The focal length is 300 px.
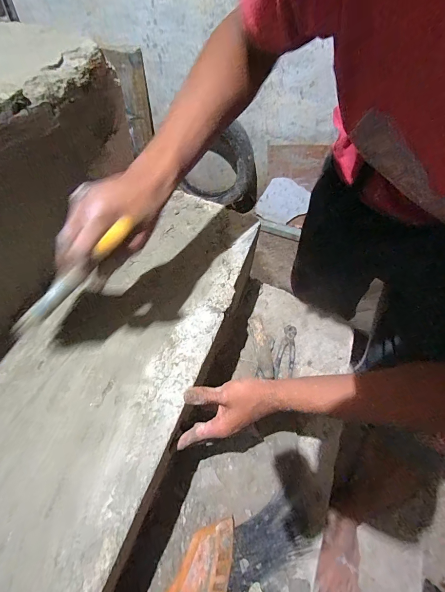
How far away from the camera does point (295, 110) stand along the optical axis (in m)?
1.198

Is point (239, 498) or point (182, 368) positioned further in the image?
point (239, 498)

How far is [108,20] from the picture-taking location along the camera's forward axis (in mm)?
1123

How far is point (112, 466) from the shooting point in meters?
0.380

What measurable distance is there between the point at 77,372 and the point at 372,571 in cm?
80.9

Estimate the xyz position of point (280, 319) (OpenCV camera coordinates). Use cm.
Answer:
(14.5, 5.8, 76.5)

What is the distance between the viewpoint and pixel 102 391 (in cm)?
42.5

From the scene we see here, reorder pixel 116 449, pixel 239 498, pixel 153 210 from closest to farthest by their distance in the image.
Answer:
pixel 153 210 → pixel 116 449 → pixel 239 498

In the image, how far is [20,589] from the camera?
0.318 metres

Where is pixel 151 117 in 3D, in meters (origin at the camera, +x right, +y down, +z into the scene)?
(-0.334, -0.848, 1.416)

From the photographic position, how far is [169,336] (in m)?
0.474

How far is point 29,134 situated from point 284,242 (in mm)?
1288

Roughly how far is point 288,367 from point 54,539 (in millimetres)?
499

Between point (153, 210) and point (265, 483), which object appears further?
point (265, 483)

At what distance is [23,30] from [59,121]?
0.200m

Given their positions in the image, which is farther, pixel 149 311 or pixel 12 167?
pixel 149 311

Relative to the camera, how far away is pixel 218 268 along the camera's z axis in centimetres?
55.0

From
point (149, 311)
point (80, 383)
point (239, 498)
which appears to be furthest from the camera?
point (239, 498)

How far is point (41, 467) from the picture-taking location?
37.4 centimetres

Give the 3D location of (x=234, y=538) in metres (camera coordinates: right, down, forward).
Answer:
(0.020, 0.411, 0.518)

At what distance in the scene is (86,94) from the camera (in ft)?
1.391

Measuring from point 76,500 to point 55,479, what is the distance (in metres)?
0.037

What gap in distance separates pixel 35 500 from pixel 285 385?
336 millimetres
